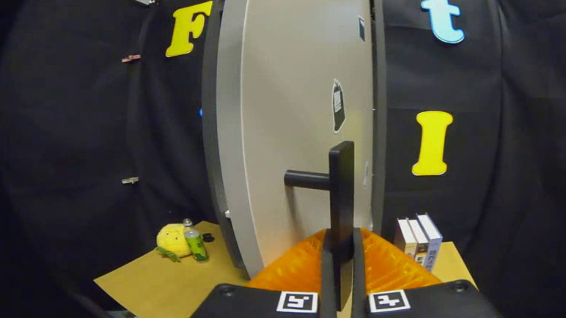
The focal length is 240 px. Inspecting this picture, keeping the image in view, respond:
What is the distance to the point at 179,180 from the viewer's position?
1.07 meters

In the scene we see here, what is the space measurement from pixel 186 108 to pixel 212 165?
1.904 feet

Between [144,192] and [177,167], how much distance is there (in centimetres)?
27.2

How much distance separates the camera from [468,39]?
0.63 meters

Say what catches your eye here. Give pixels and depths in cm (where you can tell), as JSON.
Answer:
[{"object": "small green bottle", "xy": [195, 242], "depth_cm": 72.9}, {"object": "tall silver-grey cabinet door", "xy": [294, 96]}, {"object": "tan wooden tabletop", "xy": [162, 286]}]

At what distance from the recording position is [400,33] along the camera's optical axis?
2.327 ft

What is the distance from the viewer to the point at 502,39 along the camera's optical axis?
22.25 inches

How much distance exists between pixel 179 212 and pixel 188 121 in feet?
1.73

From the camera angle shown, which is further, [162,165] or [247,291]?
[162,165]

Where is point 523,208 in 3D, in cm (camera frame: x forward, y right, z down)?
(55.4, 88.1, 27.7)

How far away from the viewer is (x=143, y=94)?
1.00m

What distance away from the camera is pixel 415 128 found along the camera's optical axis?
78.7 centimetres

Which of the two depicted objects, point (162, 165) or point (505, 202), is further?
point (162, 165)

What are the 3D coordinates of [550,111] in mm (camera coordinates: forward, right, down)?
(413, 891, -146)

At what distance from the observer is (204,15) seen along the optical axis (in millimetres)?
839

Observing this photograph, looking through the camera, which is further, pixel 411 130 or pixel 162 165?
pixel 162 165

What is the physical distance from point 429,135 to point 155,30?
1384 millimetres

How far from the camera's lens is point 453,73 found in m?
0.69
